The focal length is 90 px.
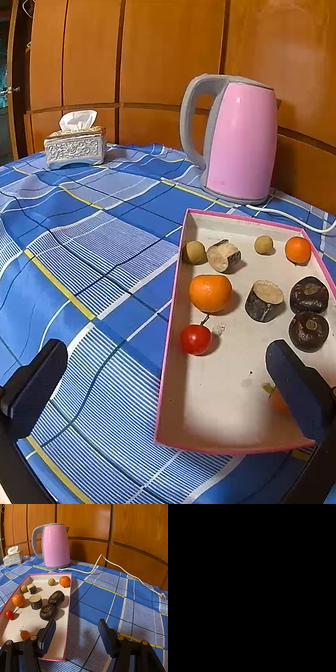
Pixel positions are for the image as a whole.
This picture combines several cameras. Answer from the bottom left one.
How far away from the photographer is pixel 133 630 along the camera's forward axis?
190mm

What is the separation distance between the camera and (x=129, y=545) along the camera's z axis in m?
0.400

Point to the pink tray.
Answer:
(67, 625)

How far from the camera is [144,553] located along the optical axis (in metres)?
0.381

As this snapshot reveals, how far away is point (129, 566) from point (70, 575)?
0.343 metres

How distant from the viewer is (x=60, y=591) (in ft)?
0.766

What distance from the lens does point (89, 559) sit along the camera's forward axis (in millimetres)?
542

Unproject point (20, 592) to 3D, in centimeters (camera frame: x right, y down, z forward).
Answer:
(-22.3, 1.1, 25.9)

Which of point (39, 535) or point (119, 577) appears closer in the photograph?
point (119, 577)

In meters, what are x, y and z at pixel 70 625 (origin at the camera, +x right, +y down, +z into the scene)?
(-0.031, 0.087, 0.192)

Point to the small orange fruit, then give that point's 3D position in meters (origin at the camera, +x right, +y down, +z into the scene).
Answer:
(25, 635), at (-0.118, 0.093, 0.132)

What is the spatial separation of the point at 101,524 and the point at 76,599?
0.428 m

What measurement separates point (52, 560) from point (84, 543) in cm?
23.3

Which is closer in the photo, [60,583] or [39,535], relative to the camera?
[60,583]

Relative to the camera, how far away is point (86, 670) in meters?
0.109

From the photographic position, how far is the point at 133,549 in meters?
0.403

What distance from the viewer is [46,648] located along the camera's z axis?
0.205ft

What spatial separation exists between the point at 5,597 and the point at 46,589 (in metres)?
0.176
